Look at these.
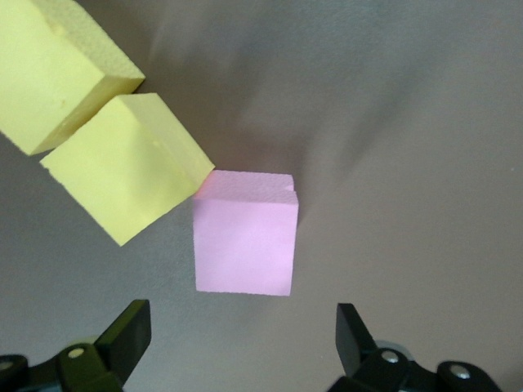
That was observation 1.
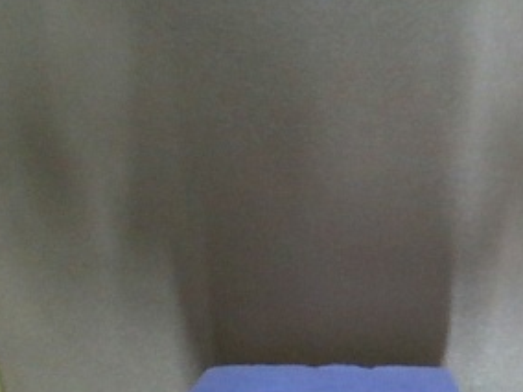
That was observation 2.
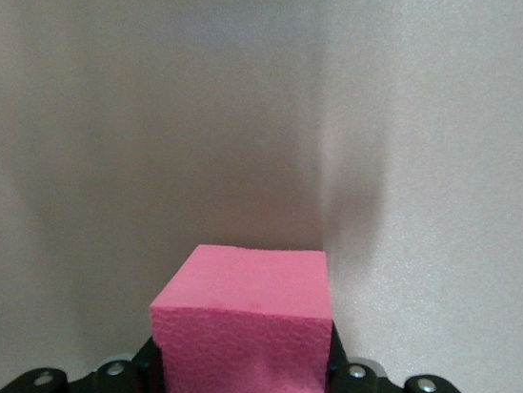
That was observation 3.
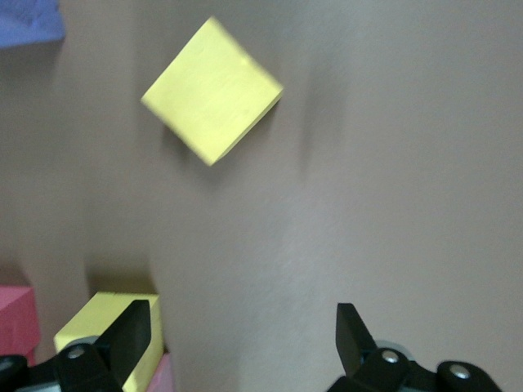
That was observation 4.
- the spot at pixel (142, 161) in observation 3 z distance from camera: 182 millimetres
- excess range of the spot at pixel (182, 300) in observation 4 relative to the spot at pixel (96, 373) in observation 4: 205 millimetres
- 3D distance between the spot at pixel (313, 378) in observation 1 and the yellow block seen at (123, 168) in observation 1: 260 millimetres
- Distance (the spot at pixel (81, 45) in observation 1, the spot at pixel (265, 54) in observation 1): 105 millimetres
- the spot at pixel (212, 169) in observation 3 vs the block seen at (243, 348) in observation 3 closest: The block seen at (243, 348) in observation 3
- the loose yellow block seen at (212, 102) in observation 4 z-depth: 192 millimetres
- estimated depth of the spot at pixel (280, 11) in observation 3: 158 millimetres
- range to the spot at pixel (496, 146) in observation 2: 160 millimetres
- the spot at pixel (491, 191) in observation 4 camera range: 256 millimetres
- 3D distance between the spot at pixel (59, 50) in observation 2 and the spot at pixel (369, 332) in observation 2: 98 millimetres
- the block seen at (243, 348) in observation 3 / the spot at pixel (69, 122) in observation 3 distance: 140 millimetres
